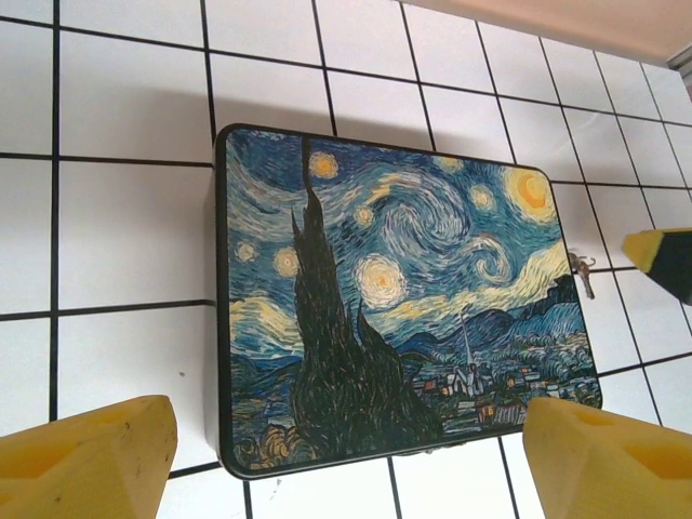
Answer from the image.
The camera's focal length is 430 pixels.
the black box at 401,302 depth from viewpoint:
9.4in.
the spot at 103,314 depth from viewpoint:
10.1in.
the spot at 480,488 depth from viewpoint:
12.6in.
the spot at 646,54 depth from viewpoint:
24.7in.
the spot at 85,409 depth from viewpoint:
9.4in.
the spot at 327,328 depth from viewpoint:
8.5in.
